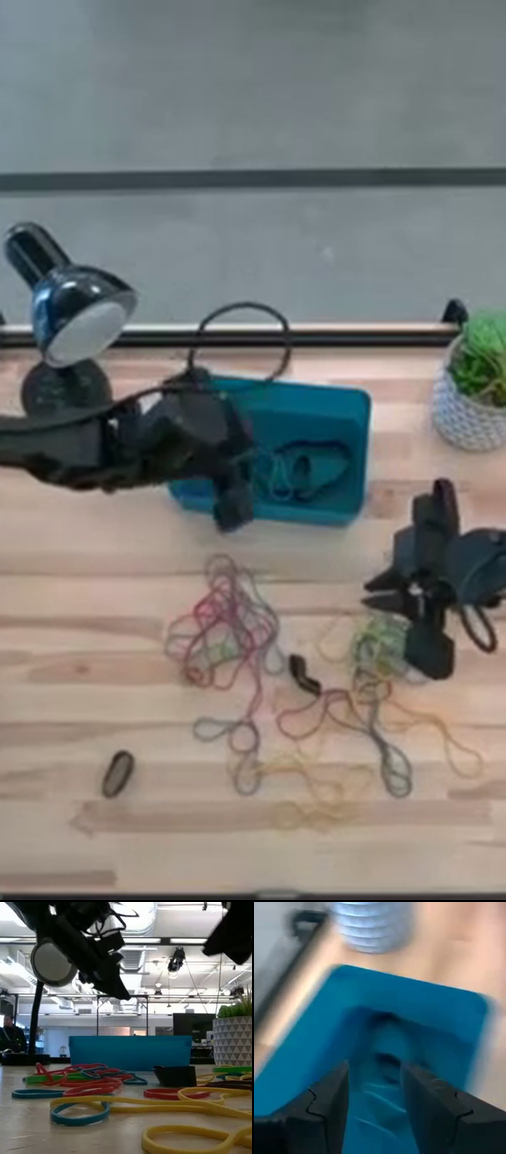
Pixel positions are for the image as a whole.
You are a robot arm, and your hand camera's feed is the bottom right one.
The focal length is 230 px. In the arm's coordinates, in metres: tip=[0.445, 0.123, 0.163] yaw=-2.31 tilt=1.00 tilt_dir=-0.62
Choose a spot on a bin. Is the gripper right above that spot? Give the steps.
Bin: at (409, 1042)
Where the gripper would land: (393, 1136)
Gap right in the picture ≈ 0.030 m
Gap up in the picture ≈ 0.102 m
Picture right, in the arm's axes = (cos(yaw), sin(yaw)) = (cos(-2.31), sin(-2.31)) = (-0.674, -0.739)
Picture up, in the arm's axes = (-sin(yaw), cos(yaw)) = (0.739, -0.674)
Move = gap right * picture right + gap up * picture up = 0.030 * (-0.674, -0.739) + 0.102 * (0.739, -0.674) = (0.055, -0.091) m
Target = tip + move = (0.445, 0.123) + (0.055, -0.091) = (0.500, 0.032) m
Length of the move = sqrt(0.055^2 + (-0.091)^2) = 0.106 m
Lined up (within 0.02 m)? 0.106 >= 0.02, so no
